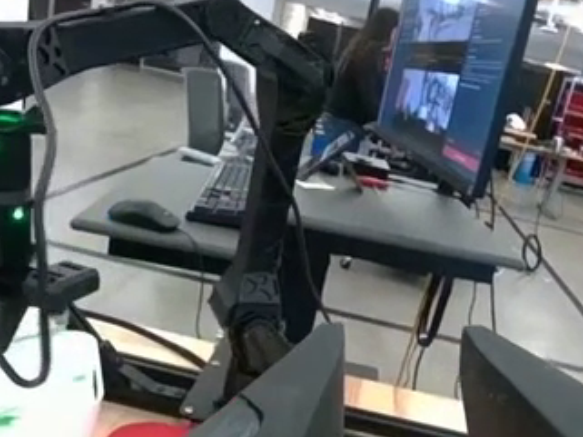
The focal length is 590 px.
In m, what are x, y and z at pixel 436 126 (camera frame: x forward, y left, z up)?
(1.018, -0.256, 0.161)

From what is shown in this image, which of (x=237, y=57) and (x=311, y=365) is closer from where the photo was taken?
(x=311, y=365)

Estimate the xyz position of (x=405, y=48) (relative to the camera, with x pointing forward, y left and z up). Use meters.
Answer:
(1.273, -0.250, 0.368)

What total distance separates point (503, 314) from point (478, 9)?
2774 millimetres

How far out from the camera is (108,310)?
253.9 cm

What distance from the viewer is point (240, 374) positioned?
0.650 metres

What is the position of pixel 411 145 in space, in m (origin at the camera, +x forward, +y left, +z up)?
(1.144, -0.237, 0.141)

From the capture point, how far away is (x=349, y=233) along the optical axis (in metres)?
1.022

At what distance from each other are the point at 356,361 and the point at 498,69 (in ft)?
6.329

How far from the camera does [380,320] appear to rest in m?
2.988

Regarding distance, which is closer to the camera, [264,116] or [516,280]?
[264,116]

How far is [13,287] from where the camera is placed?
514 mm

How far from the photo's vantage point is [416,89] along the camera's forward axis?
45.51 inches

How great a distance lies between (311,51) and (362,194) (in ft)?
2.460

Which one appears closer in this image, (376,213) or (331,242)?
(331,242)

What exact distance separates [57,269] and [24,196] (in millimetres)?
65

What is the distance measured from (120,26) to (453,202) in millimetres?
1064

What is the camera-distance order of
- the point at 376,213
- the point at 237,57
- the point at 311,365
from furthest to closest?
the point at 376,213
the point at 237,57
the point at 311,365

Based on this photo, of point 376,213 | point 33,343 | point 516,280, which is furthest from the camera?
point 516,280

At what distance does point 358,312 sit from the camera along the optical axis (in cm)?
301.3

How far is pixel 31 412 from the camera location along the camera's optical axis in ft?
1.846

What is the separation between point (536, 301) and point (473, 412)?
12.820 feet

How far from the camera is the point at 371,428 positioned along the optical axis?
27.00 inches
